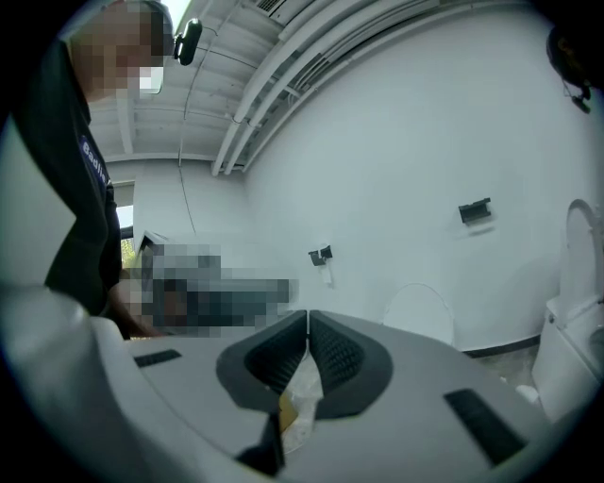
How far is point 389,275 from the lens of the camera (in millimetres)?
873

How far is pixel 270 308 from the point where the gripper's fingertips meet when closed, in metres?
0.027

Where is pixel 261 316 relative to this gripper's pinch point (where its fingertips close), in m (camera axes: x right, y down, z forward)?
(-0.032, 0.015, 0.007)

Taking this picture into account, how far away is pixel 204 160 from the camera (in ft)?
5.390

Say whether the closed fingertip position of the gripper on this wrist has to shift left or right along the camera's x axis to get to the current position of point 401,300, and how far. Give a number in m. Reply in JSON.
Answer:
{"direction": "right", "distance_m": 0.467}

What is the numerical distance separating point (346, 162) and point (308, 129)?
556 millimetres

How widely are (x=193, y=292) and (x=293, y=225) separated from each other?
1.316 meters

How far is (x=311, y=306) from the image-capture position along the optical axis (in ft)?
4.538

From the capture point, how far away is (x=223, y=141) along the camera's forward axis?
1.256m

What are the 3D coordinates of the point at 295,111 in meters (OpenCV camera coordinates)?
(-0.111, -1.326, 1.185)

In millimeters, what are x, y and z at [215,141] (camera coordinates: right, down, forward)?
(-1239, -1333, 1526)

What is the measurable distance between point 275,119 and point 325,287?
1.982m

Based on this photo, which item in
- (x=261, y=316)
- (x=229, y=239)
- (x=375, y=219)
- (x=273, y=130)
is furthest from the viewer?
(x=229, y=239)

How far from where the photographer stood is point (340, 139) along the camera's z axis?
956mm

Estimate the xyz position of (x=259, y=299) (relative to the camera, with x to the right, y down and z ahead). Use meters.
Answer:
(-0.041, 0.052, 0.114)

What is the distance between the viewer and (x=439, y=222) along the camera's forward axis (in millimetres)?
640

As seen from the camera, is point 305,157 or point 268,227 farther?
point 268,227

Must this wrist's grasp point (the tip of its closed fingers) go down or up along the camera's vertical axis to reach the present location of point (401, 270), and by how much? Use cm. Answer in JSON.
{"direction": "down", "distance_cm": 14.6}

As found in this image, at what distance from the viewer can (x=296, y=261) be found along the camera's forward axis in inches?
56.71

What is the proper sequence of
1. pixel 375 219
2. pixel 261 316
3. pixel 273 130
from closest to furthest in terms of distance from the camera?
pixel 261 316
pixel 375 219
pixel 273 130

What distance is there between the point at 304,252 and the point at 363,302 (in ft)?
2.239

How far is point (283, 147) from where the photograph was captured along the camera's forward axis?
136.0 cm

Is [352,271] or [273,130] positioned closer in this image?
[352,271]

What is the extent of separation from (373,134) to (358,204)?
0.508m

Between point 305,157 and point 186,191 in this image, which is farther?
point 186,191

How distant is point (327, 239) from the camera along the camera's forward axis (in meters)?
1.162

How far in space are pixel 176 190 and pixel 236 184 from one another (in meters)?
0.809
